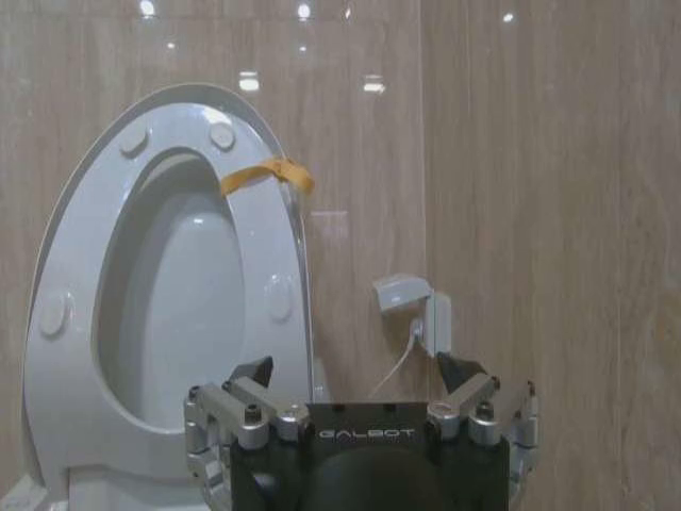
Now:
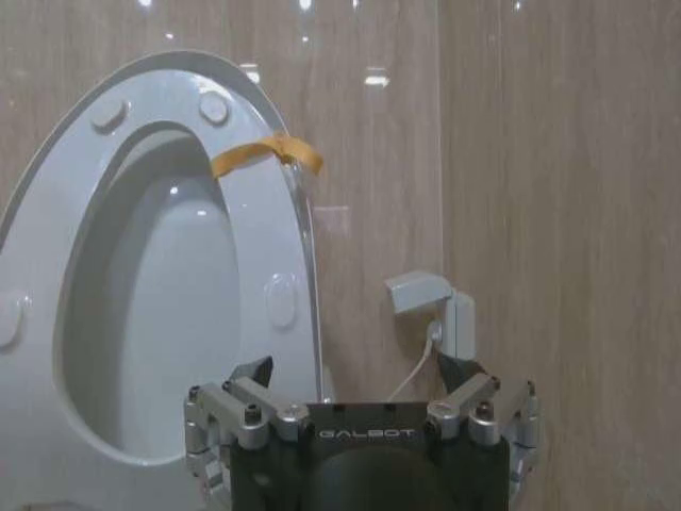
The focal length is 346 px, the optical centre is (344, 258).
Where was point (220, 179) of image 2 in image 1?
[228, 196]
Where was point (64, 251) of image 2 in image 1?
[98, 257]
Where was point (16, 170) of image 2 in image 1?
[43, 182]
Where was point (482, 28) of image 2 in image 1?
[457, 59]
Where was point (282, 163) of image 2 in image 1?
[280, 182]
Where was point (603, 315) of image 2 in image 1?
[544, 311]
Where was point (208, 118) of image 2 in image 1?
[217, 144]
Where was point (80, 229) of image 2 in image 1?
[111, 238]
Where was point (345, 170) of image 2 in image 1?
[337, 182]
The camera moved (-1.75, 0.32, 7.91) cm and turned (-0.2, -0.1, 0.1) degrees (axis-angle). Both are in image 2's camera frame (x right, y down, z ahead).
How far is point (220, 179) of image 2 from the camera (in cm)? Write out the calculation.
In image 1: (228, 196)
Lens distortion: small, but non-square pixels can throw off triangulation
Depth by eye ≈ 41.0 cm
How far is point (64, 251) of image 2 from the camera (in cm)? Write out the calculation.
In image 1: (98, 257)
Lens distortion: small
With the camera's turn undone = (98, 257) rotated by (0.2, 0.1, -0.1) degrees = (99, 256)
Shift in x = 99 − 64 = 35 px
Pixels from centre = 99 − 344 = -245 px
Depth = (focal length × move right − pixels from centre × move ahead) / shift = (346 × (-1.75) − (-245) × 7.91) / 35 = (-605.5 − (-1937.95)) / 35 = 1332.45 / 35 = 38.1 cm
